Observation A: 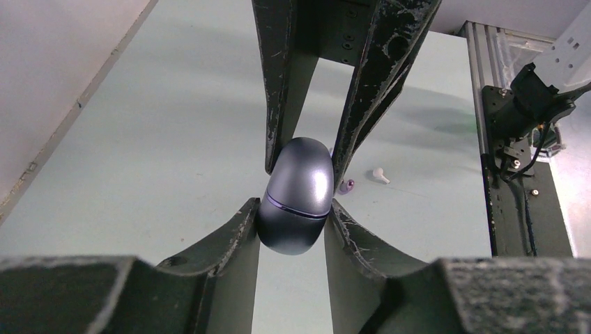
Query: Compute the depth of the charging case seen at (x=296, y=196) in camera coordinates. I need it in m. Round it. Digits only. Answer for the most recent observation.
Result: 0.12
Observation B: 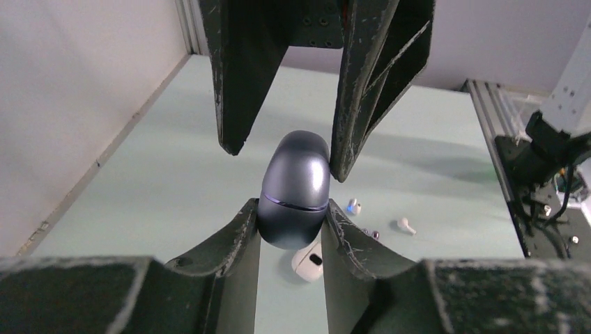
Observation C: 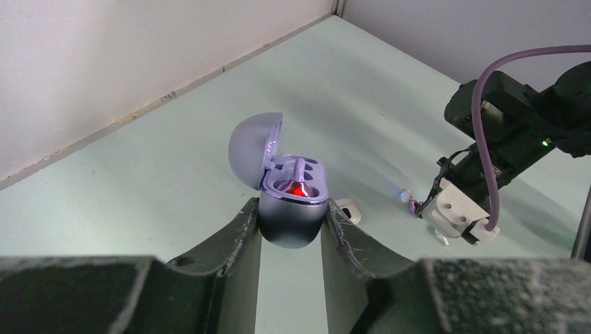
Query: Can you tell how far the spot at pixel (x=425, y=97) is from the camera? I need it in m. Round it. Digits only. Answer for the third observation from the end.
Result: 0.59
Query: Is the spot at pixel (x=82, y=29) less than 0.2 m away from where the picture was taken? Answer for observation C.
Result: no
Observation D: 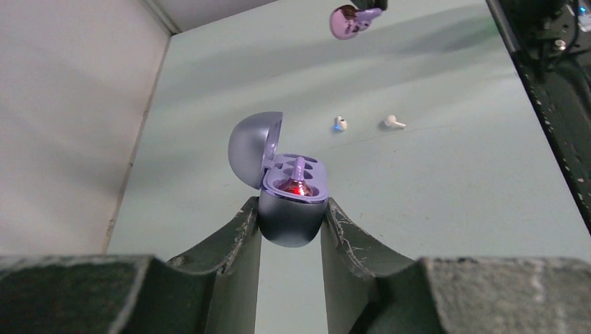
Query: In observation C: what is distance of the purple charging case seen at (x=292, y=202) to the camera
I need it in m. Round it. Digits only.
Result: 0.11
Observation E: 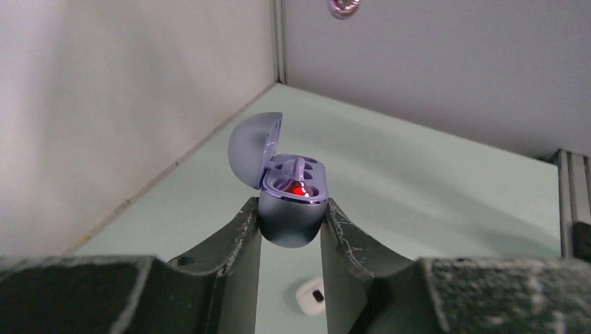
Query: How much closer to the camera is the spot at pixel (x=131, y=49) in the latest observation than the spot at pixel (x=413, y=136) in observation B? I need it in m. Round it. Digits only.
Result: 0.12
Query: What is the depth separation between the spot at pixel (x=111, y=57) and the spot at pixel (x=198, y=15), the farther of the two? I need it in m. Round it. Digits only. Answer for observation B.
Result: 0.22
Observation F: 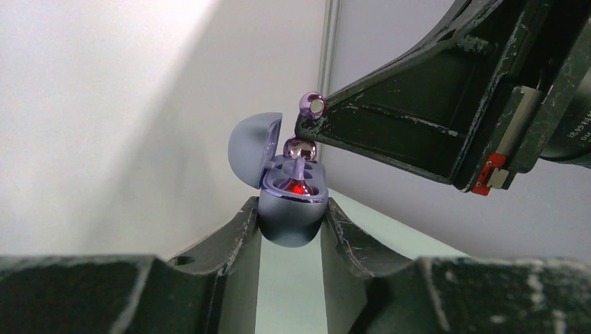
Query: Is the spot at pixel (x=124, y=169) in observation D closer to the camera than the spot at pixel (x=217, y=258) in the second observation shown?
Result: no
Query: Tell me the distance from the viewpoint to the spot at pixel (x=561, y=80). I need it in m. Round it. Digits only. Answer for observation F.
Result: 0.11
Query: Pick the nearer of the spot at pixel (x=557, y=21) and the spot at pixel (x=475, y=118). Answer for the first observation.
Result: spot at pixel (x=475, y=118)
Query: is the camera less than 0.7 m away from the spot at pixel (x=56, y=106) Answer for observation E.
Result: yes
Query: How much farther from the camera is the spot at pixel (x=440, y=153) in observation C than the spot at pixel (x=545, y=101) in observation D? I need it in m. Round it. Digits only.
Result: 0.18
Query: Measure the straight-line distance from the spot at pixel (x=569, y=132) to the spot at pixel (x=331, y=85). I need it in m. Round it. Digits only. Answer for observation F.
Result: 0.76
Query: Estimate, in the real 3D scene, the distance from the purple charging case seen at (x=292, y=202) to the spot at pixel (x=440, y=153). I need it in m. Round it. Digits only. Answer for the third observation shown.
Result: 0.54
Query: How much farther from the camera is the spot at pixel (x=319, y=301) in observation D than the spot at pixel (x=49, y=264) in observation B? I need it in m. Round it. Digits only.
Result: 0.35
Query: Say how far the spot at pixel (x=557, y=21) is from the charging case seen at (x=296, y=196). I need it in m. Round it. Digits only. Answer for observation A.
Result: 0.89
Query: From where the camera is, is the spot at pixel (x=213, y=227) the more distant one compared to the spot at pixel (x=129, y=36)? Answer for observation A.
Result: no
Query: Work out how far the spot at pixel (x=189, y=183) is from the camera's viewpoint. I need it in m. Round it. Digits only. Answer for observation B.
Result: 0.51
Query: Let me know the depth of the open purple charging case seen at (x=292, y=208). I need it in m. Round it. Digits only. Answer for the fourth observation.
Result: 0.12
